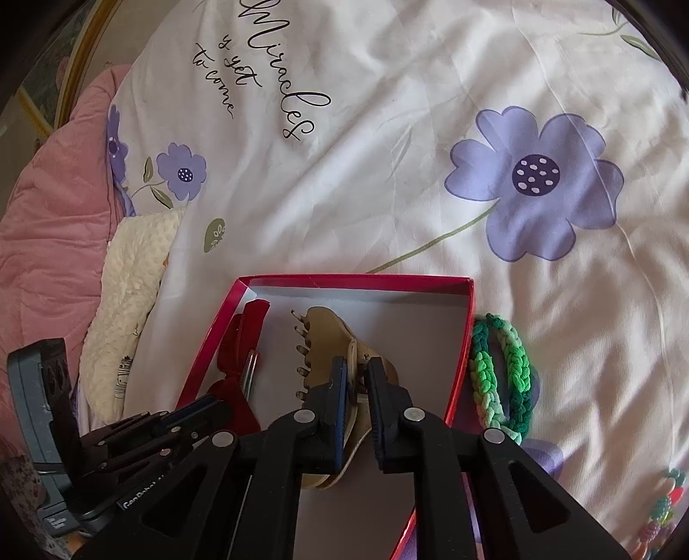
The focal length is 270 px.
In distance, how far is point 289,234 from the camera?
25.3cm

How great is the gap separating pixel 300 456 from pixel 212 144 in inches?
18.19

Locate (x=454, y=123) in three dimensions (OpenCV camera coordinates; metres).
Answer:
(0.097, -0.159, 0.194)

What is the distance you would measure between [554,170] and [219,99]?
1.396 ft

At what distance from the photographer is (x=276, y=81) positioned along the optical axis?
24.4 centimetres

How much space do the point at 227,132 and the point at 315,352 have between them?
36.9cm

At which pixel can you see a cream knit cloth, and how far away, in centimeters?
[128, 275], 40.8 centimeters

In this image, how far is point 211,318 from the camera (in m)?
0.27

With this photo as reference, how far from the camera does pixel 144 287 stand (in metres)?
0.38

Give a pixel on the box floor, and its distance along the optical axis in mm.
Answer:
(413, 327), 156 mm

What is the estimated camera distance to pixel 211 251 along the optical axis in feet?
1.09

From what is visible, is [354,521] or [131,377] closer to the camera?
[354,521]

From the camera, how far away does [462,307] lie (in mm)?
142

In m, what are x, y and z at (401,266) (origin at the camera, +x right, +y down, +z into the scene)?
(0.036, -0.020, 0.187)

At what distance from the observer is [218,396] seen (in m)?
0.17

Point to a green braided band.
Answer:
(501, 377)

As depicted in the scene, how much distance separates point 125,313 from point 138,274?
83mm

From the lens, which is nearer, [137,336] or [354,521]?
[354,521]

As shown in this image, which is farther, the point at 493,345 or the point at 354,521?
the point at 493,345

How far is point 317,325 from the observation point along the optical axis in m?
0.16
